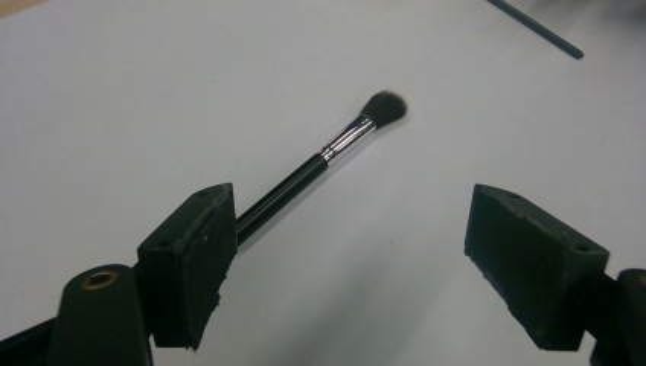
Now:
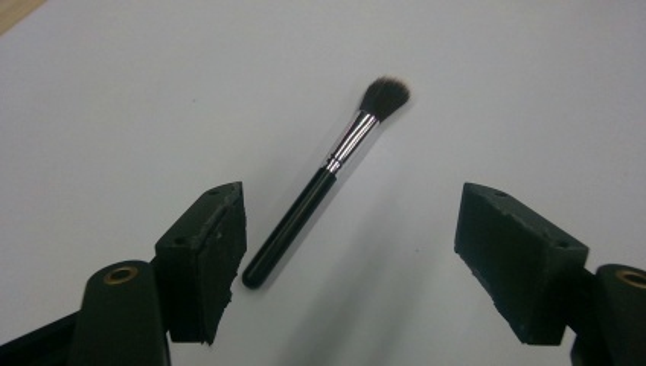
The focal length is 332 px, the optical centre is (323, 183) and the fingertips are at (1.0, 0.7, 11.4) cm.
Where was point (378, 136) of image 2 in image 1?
[373, 140]
